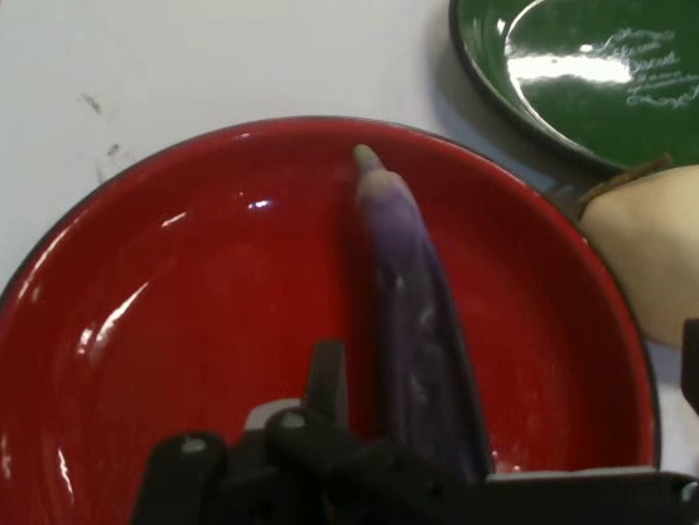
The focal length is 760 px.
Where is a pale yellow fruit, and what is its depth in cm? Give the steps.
Position in the image: (689, 251)
Edges: (676, 168), (676, 348)
Span in the image = 348 − 168 = 180 px
True span ≈ 7.4 cm
Depth = focal length × true span ÷ span in the image = 760 × 7.4 ÷ 180 = 31.2 cm
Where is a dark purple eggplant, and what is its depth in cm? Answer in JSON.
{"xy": [413, 324], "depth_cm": 28.9}
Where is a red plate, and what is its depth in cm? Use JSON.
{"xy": [178, 297], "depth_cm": 32.6}
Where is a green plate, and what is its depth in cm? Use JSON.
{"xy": [620, 38], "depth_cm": 44.5}
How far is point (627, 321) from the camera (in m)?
0.295
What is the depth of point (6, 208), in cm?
35.2
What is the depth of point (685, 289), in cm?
29.4
